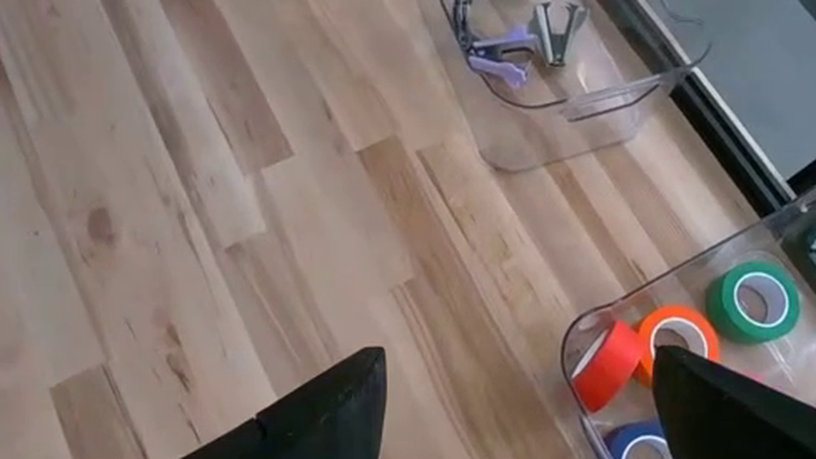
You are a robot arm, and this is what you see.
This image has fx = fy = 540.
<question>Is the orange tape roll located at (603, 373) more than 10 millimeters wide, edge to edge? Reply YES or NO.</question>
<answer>YES</answer>
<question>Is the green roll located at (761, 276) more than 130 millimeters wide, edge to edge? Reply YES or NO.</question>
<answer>NO</answer>
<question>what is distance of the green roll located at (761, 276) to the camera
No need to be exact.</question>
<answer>about 411 millimeters</answer>
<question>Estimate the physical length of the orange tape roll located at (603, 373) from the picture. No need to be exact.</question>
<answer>about 56 millimeters</answer>
